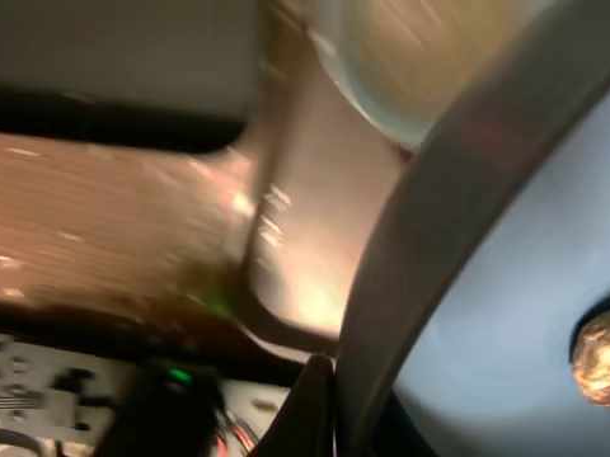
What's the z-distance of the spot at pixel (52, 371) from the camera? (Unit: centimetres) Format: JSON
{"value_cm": 25.6}
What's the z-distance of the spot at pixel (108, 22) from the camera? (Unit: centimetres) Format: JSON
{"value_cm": 21.4}
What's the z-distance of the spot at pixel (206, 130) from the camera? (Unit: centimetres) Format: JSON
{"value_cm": 22.9}
